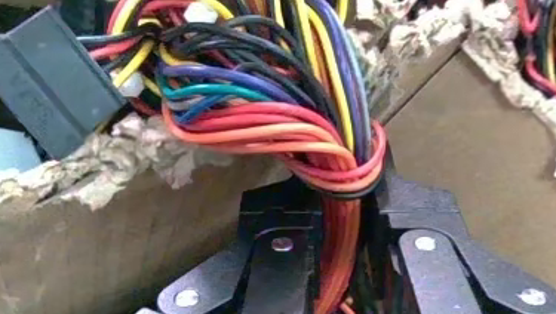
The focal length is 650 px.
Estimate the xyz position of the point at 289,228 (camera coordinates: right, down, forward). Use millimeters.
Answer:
(2, 13, 119)

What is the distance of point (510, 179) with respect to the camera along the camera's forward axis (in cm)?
15.4

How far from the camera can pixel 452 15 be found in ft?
0.519

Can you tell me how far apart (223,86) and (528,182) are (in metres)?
0.079

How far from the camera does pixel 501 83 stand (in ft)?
0.496

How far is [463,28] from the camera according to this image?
15.8 cm

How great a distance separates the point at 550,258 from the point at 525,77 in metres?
0.044

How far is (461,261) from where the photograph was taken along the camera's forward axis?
10.8 cm

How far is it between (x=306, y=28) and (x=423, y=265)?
0.049 m

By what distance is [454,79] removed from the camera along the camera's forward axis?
0.160 meters

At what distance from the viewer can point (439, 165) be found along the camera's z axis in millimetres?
170

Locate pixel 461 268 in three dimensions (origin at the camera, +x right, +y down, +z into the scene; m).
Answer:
(0.029, 0.018, 0.102)

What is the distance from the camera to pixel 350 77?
0.399ft

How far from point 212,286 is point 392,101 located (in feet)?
0.278

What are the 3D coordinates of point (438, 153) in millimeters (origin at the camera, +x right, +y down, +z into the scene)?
(42, -1, 169)

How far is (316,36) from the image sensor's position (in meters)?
0.122

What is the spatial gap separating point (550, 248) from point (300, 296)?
0.261 feet
